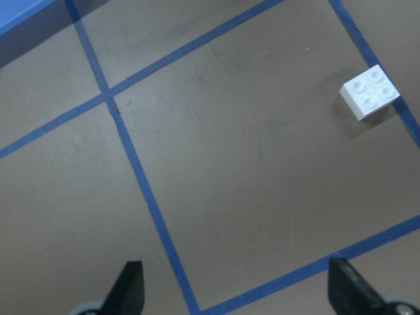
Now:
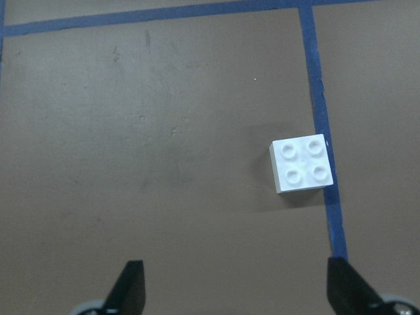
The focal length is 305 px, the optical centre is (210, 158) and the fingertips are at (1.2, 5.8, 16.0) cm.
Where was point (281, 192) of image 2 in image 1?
[363, 118]
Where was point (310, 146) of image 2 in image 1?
[372, 76]
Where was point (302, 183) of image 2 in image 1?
[377, 104]
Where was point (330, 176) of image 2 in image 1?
[395, 91]
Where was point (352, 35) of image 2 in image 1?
out of view
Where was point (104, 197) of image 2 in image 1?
[236, 174]
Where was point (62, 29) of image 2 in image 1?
[152, 73]
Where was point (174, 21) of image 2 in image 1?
[229, 32]
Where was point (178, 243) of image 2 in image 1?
[304, 183]
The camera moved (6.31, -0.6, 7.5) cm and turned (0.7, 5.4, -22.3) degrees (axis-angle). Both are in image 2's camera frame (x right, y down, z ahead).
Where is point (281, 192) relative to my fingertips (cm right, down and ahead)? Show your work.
In image 1: (363, 118)
Lens distortion: small
Corrected for the turn = (363, 118) rotated by (-0.7, -5.4, 22.3) degrees = (332, 176)
Shift in x = 332 - 281 = 51 px
Pixels from centre = 332 - 210 = 122 px
Depth = (focal length × move right - pixels from centre × move ahead) / shift = (305 × 6.31 - 122 × 7.5) / 51 = (1924.55 - 915) / 51 = 1009.55 / 51 = 19.8 cm
Right of the camera = (x - centre x) × depth / focal length = (281 - 210) × 19.8 / 305 = 4.6 cm
Down from the camera = (y - centre y) × depth / focal length = (192 - 158) × 19.8 / 305 = 2.2 cm
Offset = (right, down, depth) - fingertips = (4.6, 2.2, 19.8) - (1.2, 5.8, 16.0) = (3.4, -3.6, 3.8) cm
Between the fingers? no
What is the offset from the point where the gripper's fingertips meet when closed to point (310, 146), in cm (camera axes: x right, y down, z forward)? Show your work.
In image 1: (372, 76)
Lens distortion: small
Corrected for the turn = (372, 76) rotated by (-0.7, -5.4, 22.3) degrees = (354, 143)
Shift in x = 354 - 310 = 44 px
Pixels from centre = 354 - 210 = 144 px
Depth = (focal length × move right - pixels from centre × move ahead) / shift = (305 × 6.31 - 144 × 7.5) / 44 = (1924.55 - 1080) / 44 = 844.55 / 44 = 19.2 cm
Right of the camera = (x - centre x) × depth / focal length = (310 - 210) × 19.2 / 305 = 6.3 cm
Down from the camera = (y - centre y) × depth / focal length = (146 - 158) × 19.2 / 305 = -0.8 cm
Offset = (right, down, depth) - fingertips = (6.3, -0.8, 19.2) - (1.2, 5.8, 16.0) = (5.1, -6.6, 3.2) cm
Between the fingers? no
